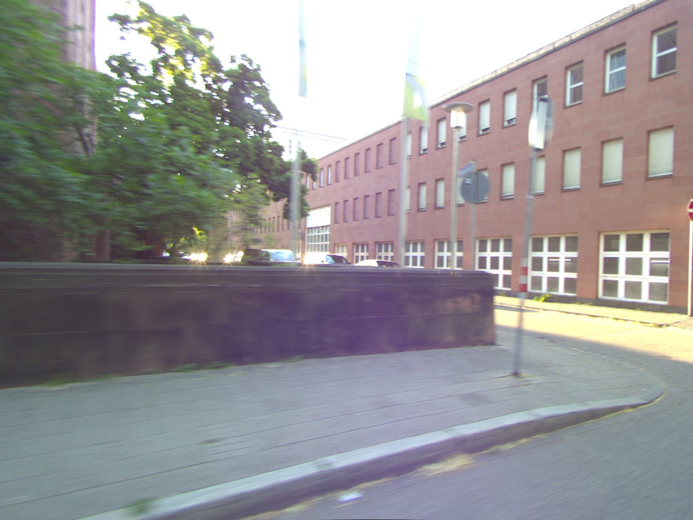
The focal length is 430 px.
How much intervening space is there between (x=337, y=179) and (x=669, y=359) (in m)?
27.4

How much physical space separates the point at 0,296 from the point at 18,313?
0.22m

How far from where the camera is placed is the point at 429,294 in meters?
6.56

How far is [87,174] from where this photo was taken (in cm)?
809

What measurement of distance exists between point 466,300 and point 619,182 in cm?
1023

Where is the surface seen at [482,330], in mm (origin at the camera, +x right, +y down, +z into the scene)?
(2292, 1140, 6998)

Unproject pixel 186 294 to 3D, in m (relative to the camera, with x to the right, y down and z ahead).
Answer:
(-1.82, 0.38, 5.01)

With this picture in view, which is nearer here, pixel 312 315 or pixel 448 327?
pixel 312 315

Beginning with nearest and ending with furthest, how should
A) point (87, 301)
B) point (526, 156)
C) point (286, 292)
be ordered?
point (87, 301)
point (526, 156)
point (286, 292)

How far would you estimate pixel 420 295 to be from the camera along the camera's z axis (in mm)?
6451

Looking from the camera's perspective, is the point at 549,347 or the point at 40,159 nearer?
the point at 40,159

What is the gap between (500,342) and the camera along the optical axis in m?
7.06

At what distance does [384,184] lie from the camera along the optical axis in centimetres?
2638

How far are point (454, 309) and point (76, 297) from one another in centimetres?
501

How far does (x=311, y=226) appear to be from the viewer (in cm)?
3697

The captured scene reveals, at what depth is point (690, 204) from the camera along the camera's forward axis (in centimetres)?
1163

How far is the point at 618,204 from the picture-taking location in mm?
13553

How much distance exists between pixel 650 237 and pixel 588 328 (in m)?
5.88

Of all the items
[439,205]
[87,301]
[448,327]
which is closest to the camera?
[87,301]

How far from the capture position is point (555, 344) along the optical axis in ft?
24.8

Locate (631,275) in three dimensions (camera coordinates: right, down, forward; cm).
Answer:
(933, 50, 1336)

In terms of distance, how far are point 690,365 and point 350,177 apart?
25.8 m

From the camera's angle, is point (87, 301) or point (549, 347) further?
point (549, 347)
